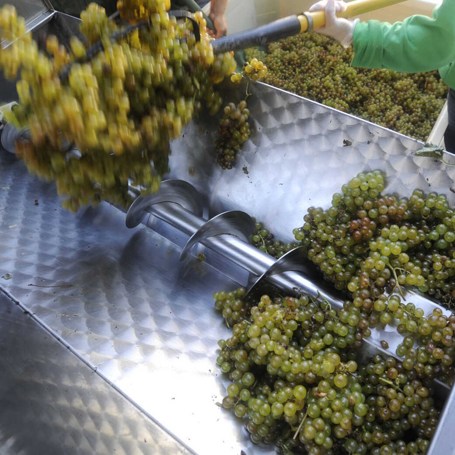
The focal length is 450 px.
The image puts the white glove near <335, 22> at a depth of 43.4 inches.
A grasp on the white glove near <335, 22> requires a jaw opening of about 4.1 inches.
From where the picture was taken, the wooden tool handle near <375, 3> is about 46.0 inches away.
